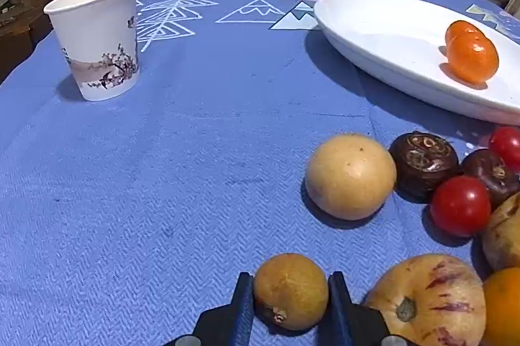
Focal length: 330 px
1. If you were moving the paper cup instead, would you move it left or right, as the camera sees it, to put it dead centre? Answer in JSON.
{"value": "right"}
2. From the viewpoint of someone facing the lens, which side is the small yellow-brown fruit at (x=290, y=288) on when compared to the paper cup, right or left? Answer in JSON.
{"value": "left"}
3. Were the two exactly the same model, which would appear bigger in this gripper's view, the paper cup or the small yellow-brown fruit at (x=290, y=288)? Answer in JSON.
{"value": "the small yellow-brown fruit"}
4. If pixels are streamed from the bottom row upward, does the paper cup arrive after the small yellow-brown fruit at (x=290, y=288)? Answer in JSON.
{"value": "yes"}
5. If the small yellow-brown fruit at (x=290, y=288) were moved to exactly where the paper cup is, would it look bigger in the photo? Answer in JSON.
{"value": "no"}
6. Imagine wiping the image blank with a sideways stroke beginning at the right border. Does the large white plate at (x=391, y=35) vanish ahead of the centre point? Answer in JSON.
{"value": "yes"}
